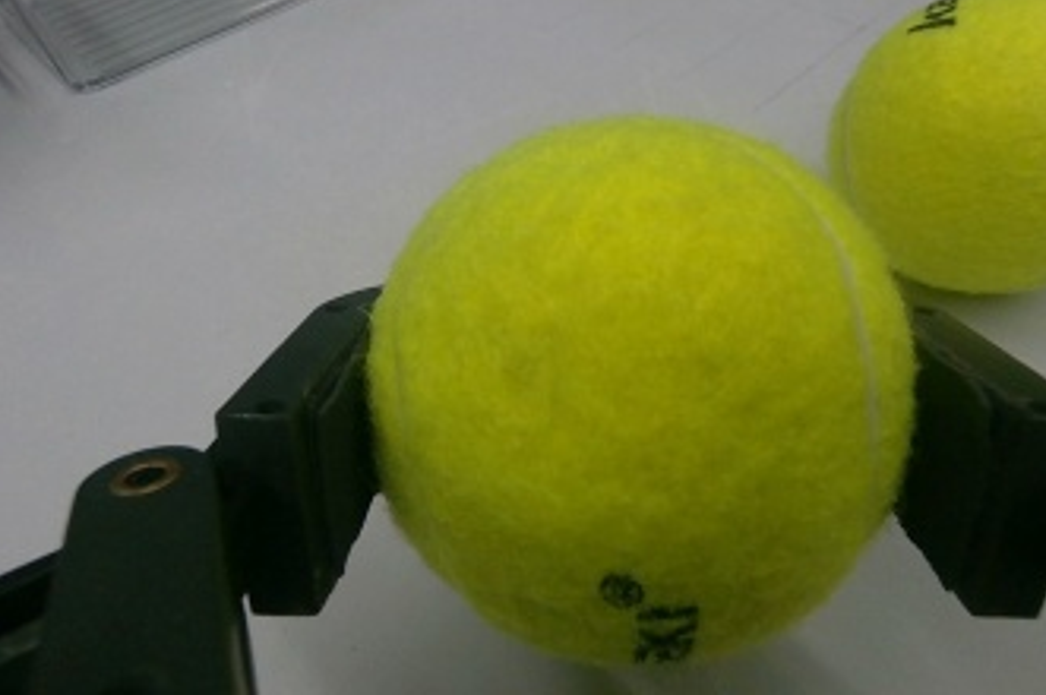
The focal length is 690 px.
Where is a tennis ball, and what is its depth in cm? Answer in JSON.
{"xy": [643, 361], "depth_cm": 6.3}
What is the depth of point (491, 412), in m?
0.067
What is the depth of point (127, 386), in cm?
16.1
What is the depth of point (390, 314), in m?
0.077
